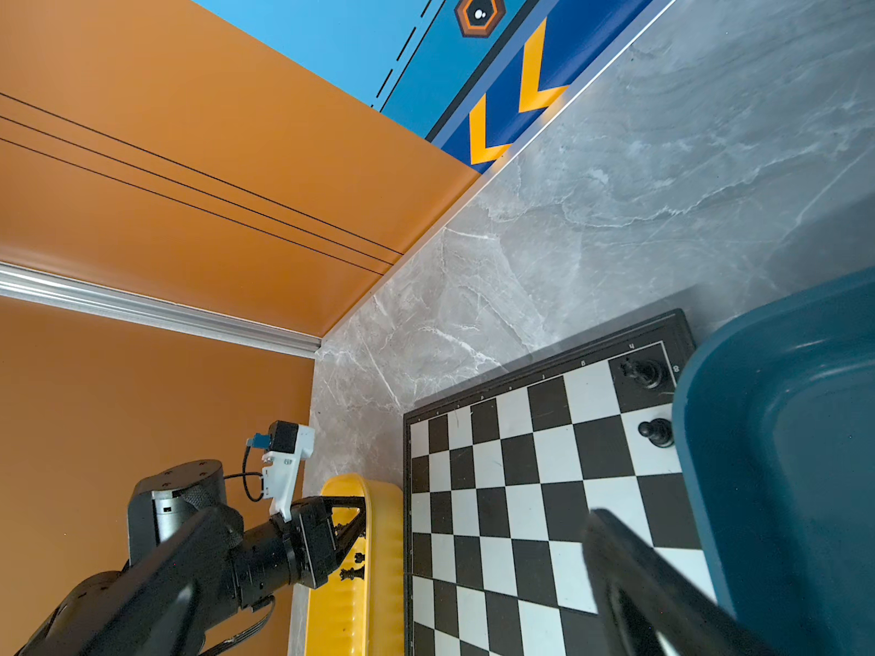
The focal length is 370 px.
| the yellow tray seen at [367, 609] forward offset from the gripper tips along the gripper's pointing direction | 142 mm. |
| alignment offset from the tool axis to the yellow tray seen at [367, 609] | Left: 31 mm, down: 315 mm. |
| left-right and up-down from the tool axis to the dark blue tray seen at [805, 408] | Right: 198 mm, down: 30 mm. |
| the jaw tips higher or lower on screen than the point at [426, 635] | Higher. |
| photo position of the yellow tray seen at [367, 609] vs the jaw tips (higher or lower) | Lower. |
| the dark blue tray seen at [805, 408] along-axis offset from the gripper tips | 77 mm. |
